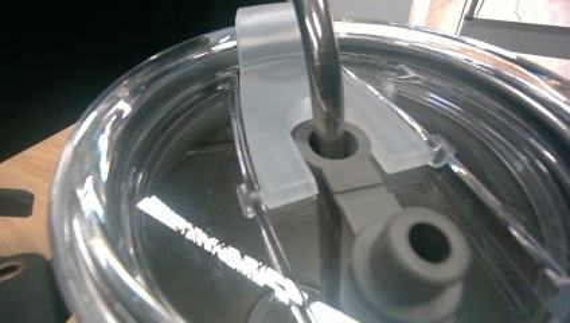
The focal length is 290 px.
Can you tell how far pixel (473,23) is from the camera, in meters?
1.404 m

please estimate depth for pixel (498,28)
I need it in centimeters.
137.8 cm

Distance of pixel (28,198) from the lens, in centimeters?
26.7 cm

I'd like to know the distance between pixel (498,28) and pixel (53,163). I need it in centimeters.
177.1 cm

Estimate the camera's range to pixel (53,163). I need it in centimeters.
41.3 cm

